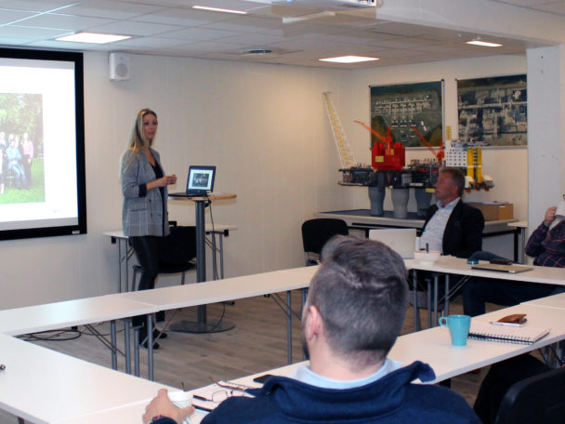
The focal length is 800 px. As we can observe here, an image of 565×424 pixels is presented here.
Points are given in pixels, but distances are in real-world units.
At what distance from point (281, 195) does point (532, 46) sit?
3.39 m

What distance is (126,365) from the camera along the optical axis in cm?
398

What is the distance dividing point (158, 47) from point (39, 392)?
5.11 m

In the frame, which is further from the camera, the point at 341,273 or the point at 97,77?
the point at 97,77

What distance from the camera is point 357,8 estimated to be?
3765 mm

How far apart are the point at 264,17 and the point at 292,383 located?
14.5 feet

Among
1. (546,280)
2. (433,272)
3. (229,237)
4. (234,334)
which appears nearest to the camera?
(546,280)

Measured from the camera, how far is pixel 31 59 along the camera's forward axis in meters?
6.89

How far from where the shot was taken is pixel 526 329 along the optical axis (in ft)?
11.0

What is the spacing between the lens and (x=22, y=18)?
5390mm

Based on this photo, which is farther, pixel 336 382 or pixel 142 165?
pixel 142 165

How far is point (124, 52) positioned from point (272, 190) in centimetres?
229

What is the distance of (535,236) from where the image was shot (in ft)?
17.7

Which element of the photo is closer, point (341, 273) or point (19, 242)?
point (341, 273)

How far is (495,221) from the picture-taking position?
7.75 meters

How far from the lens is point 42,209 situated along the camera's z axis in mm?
7088

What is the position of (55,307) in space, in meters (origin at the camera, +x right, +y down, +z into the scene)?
(-1.12, 0.47, 3.91)

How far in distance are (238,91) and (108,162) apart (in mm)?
1706

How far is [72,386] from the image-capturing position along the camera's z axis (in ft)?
8.40

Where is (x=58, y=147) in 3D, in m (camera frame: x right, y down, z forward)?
(-2.01, -0.58, 7.15)

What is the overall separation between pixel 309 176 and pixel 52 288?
3.31m

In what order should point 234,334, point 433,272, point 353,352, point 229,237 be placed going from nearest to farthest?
point 353,352 < point 433,272 < point 234,334 < point 229,237

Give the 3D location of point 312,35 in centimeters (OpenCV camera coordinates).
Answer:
(24, -142, 656)
